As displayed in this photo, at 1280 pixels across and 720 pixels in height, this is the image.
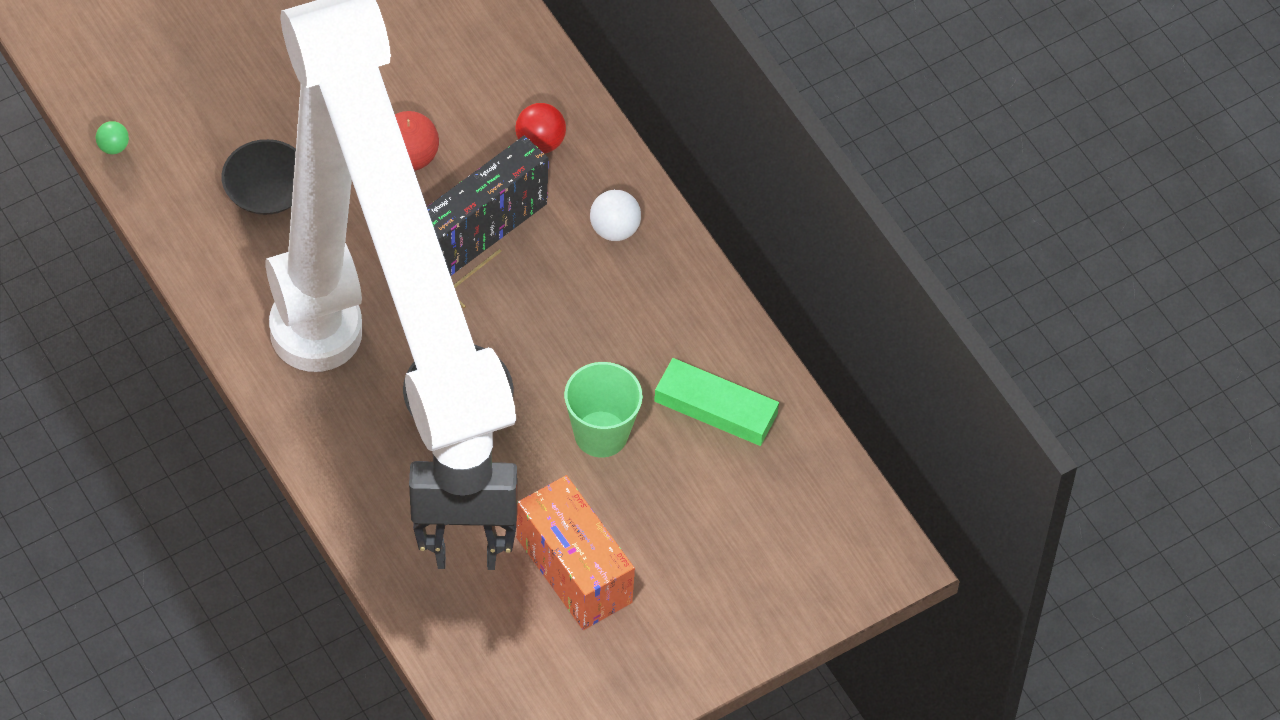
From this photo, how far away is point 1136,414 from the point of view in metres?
5.723

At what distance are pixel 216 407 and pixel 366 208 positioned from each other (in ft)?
5.317

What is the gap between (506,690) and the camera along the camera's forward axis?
4.559 metres

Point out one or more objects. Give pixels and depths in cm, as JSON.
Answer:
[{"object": "ball", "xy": [542, 126], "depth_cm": 486.4}]

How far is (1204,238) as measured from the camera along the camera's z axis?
5869mm

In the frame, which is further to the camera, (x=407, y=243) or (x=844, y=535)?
(x=844, y=535)

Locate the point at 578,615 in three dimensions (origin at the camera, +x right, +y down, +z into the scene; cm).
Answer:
(-6.5, 26.8, 458.6)

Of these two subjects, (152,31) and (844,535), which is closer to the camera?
(844,535)

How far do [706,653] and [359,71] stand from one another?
0.833 m

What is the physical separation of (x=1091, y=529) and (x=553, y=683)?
126.6 cm

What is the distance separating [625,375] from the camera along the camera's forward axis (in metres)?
4.673

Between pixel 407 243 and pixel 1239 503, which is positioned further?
pixel 1239 503

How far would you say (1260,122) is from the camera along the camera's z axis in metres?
5.971

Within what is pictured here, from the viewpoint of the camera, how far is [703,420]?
4732 mm

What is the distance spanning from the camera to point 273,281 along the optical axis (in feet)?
15.330

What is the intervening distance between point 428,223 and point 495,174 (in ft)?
2.243

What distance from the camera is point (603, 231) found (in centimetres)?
481.8

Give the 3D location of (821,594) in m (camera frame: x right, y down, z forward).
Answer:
(0.192, 0.248, 4.631)
